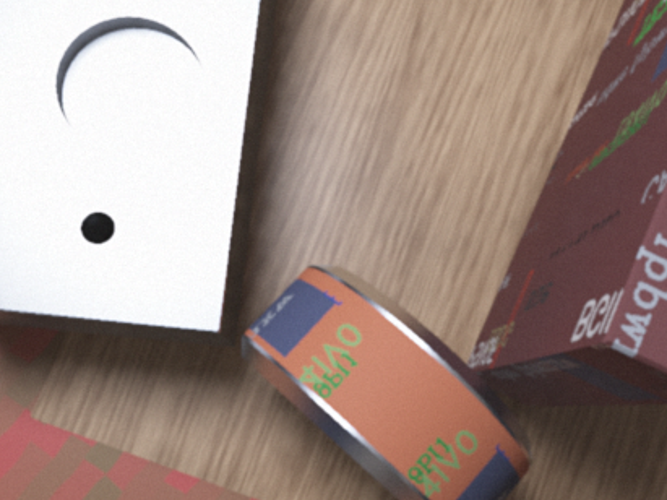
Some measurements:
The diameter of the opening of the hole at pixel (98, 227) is 1 centimeter.
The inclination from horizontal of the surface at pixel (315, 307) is 47 deg.
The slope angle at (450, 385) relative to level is 9 deg.
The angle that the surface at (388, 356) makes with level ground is 11 deg.
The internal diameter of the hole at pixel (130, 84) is 4 centimeters.
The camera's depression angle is 79 deg.
